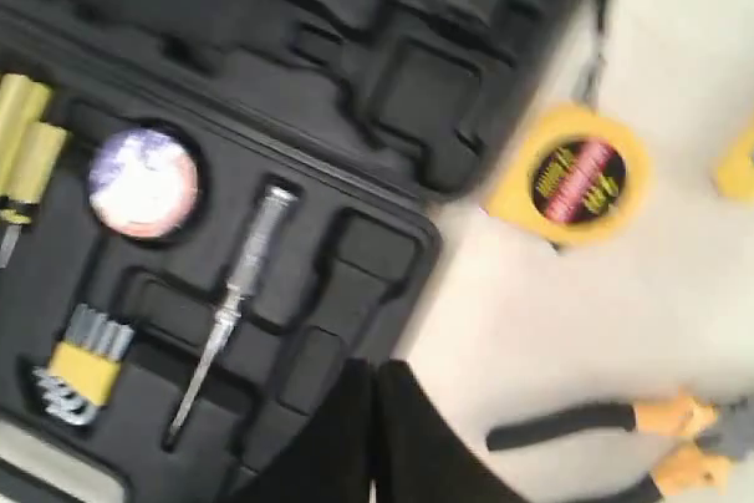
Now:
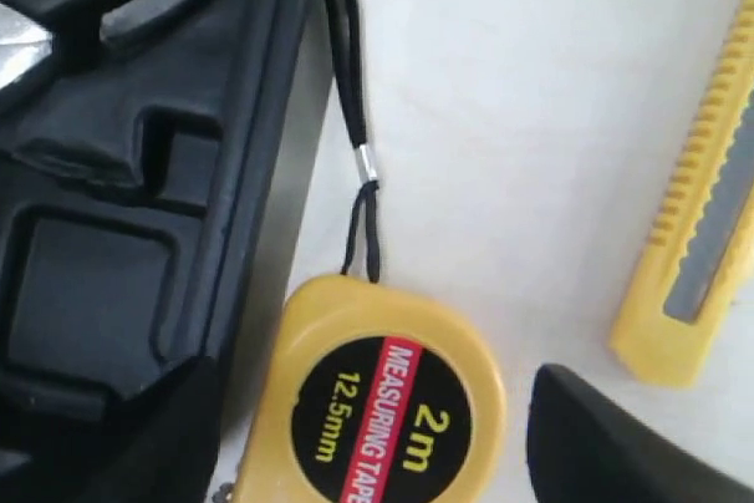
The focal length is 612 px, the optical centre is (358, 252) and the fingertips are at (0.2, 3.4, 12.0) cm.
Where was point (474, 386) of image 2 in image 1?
[632, 170]
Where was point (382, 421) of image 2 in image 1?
[578, 178]
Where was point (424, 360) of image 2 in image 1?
[609, 153]
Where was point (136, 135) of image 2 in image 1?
[493, 7]
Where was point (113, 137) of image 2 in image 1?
[481, 5]
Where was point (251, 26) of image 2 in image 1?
out of view
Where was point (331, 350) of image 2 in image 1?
[561, 140]
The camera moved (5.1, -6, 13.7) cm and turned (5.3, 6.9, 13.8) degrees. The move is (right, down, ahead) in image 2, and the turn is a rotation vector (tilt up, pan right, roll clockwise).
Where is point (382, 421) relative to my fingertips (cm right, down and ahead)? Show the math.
Match in image 1: (578, 178)
Lens distortion: small
Without the rotation = (578, 178) rotated by (-5.3, -6.9, -13.8) degrees = (481, 197)
Shift in y = 197 - 421 = -224 px
Pixels from centre = 197 - 252 = -55 px
Depth = (focal length * move down - pixels from centre * move ahead) / shift = (612 * (-6) - (-55) * 13.7) / (-224) = (-3672 - (-753.5)) / (-224) = -2918.5 / (-224) = 13.0 cm
Right of the camera = (x - centre x) * depth / focal length = (382 - 358) * 13.0 / 612 = 0.5 cm
Down from the camera = (y - centre y) * depth / focal length = (421 - 252) * 13.0 / 612 = 3.6 cm
Offset = (right, down, depth) - fingertips = (0.5, 3.6, 13.0) - (0.2, 3.4, 12.0) = (0.3, 0.2, 1.0) cm
Between the fingers? maybe
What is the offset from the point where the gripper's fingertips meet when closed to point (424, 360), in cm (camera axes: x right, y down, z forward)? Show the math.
Match in image 1: (609, 153)
Lens distortion: small
Without the rotation = (609, 153) rotated by (-5.3, -6.9, -13.8) degrees = (502, 167)
Shift in y = 167 - 360 = -193 px
Pixels from centre = 167 - 252 = -85 px
Depth = (focal length * move down - pixels from centre * move ahead) / shift = (612 * (-6) - (-85) * 13.7) / (-193) = (-3672 - (-1164.5)) / (-193) = -2507.5 / (-193) = 13.0 cm
Right of the camera = (x - centre x) * depth / focal length = (424 - 358) * 13.0 / 612 = 1.4 cm
Down from the camera = (y - centre y) * depth / focal length = (360 - 252) * 13.0 / 612 = 2.3 cm
Offset = (right, down, depth) - fingertips = (1.4, 2.3, 13.0) - (0.2, 3.4, 12.0) = (1.2, -1.1, 1.0) cm
Between the fingers? maybe
